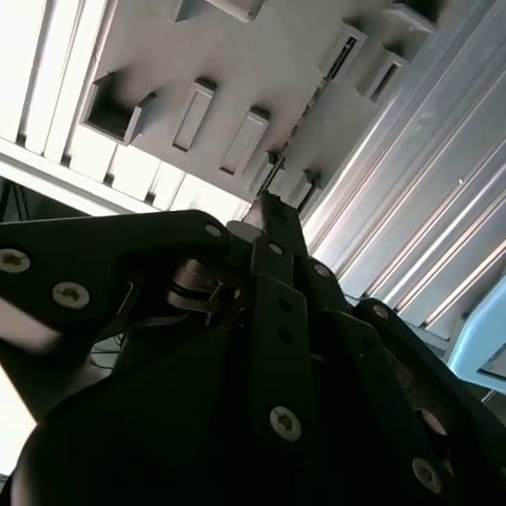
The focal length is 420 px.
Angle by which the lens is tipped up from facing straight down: 34°
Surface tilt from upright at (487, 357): 82°
